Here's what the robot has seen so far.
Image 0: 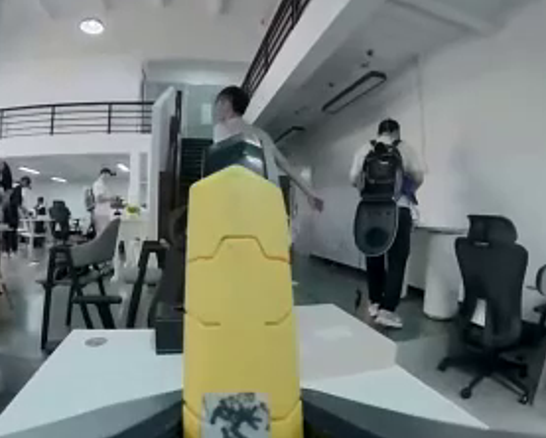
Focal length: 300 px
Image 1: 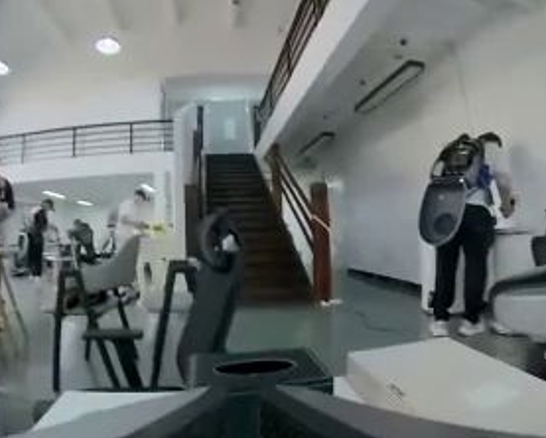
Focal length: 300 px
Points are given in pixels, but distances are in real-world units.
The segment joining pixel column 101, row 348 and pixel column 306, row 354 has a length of 121 centimetres.
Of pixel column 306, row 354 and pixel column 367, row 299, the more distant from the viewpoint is pixel column 367, row 299.
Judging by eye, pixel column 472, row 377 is 39 centimetres from the camera.
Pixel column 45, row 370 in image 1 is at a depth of 136 centimetres.
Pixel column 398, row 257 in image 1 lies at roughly 373 centimetres from the camera.
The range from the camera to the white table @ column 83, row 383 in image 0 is 45 centimetres.
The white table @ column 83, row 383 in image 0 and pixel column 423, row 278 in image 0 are 306 centimetres apart.
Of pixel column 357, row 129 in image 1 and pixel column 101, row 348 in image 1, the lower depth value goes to pixel column 101, row 348 in image 1.
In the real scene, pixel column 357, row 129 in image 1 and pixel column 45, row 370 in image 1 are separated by 470 centimetres, point to point.
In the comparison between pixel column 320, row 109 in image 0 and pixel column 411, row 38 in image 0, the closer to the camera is pixel column 411, row 38 in image 0.
